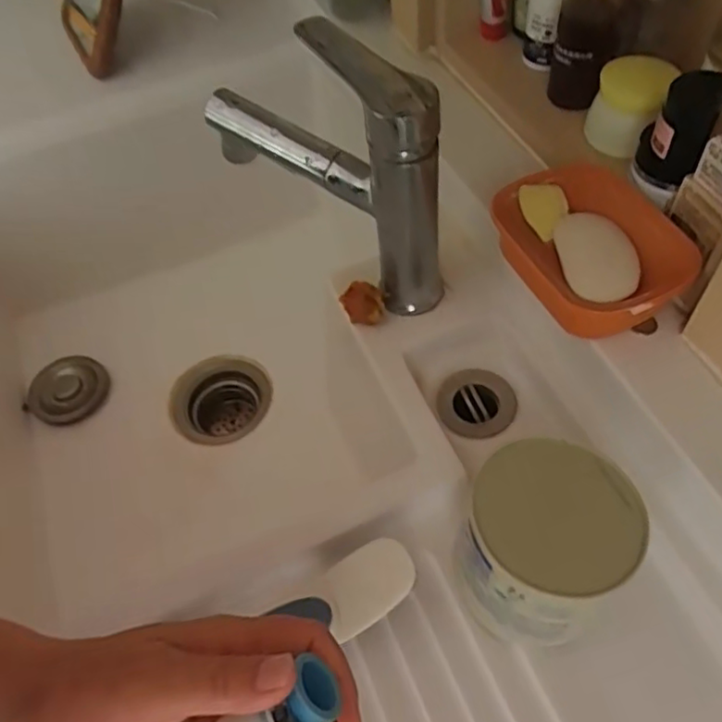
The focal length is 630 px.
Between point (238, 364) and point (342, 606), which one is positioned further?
point (238, 364)

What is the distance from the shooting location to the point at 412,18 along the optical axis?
620mm

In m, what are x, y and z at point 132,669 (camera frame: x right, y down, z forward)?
(-0.088, 0.119, 0.253)

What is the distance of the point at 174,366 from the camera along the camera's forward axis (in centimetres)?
90.5

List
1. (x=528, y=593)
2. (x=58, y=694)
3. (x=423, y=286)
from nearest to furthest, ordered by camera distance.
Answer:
(x=58, y=694)
(x=528, y=593)
(x=423, y=286)

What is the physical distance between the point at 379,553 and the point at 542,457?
0.109 meters

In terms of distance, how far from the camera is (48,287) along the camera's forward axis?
2.547ft

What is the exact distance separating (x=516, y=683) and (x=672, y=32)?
1.578 feet

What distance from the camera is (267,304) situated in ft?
2.975

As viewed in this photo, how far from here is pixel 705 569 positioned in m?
0.357

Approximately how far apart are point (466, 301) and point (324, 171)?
0.145 m

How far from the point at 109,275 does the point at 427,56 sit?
468mm

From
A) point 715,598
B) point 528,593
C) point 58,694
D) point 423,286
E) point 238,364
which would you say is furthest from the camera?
point 238,364

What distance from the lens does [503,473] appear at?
34.5cm

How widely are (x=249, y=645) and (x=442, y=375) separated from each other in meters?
0.276

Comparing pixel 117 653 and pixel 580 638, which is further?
pixel 580 638

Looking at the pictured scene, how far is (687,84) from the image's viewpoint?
1.266ft

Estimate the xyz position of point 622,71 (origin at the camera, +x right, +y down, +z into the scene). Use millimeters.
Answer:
(196, -217, 458)

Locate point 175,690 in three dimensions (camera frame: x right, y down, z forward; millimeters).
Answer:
(-70, 125, 249)

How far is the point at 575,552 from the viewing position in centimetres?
32.0

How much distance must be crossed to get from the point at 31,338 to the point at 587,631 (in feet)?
2.323

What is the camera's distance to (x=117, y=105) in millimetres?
679
